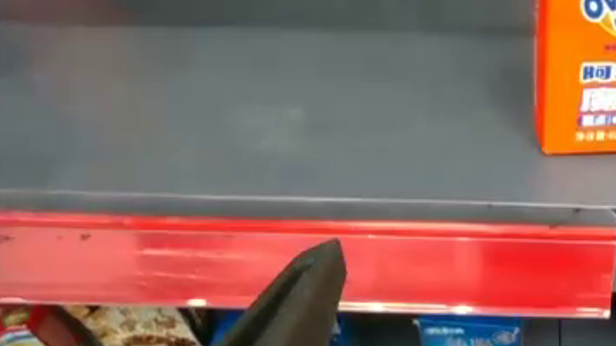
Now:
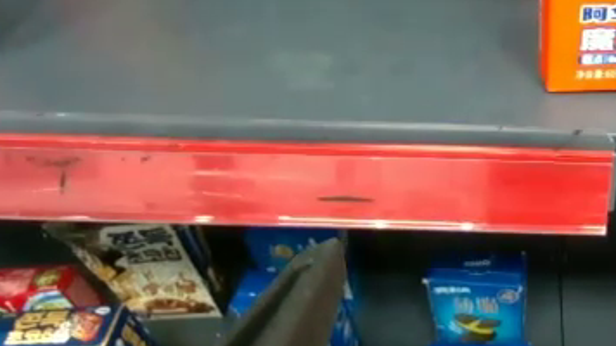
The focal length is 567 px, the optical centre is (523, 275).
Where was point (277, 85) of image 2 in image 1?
[239, 148]
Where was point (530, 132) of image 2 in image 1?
[523, 206]
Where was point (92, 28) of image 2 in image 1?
[36, 77]
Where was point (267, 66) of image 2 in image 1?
[229, 124]
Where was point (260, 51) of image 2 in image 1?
[222, 104]
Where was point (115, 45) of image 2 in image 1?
[59, 99]
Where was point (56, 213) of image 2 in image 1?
out of view
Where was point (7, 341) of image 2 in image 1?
out of view
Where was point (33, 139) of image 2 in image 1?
out of view
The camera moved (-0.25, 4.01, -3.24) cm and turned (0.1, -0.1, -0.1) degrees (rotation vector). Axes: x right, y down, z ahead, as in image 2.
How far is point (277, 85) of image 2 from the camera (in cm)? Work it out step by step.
Same point in image 1: (239, 148)
Lens distortion: small
Without the rotation = (239, 148) rotated by (-0.1, 0.1, 0.1) degrees = (241, 149)
Disparity in y = 149 - 85 = 64 px
Pixels from centre = 149 - 275 = -126 px
Depth = (focal length * move down - pixels from centre * move ahead) / disparity = (567 * 4.01 - (-126) * (-3.24)) / 64 = (2273.67 - 408.24) / 64 = 1865.43 / 64 = 29.1 cm
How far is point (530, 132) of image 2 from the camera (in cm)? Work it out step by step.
Same point in image 1: (523, 206)
Lens distortion: small
Without the rotation = (523, 206) rotated by (-0.1, 0.1, 0.1) degrees = (524, 207)
Disparity in y = 207 - 132 = 75 px
Pixels from centre = 207 - 275 = -68 px
Depth = (focal length * move down - pixels from centre * move ahead) / disparity = (567 * 4.01 - (-68) * (-3.24)) / 75 = (2273.67 - 220.32) / 75 = 2053.35 / 75 = 27.4 cm
